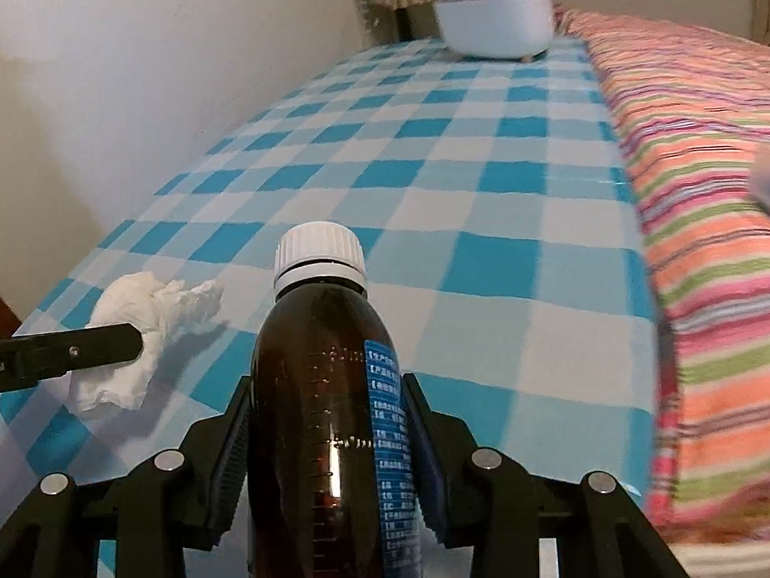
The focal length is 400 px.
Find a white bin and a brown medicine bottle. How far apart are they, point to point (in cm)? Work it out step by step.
White bin: at (497, 21), depth ~ 49.4 cm
Brown medicine bottle: at (328, 459), depth ~ 7.9 cm
Gap in the image plane ~ 53.2 cm
Depth gap = 49.4 - 7.9 = 41.5 cm
Straight-line distance = sqrt(gap in the image plane**2 + depth gap**2) = sqrt(53.2**2 + 41.5**2) = 67.5 cm
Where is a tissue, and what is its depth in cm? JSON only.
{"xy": [153, 323], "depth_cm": 19.2}
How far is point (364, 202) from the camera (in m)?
0.33
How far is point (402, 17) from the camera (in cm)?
167.2
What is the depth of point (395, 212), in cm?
30.0
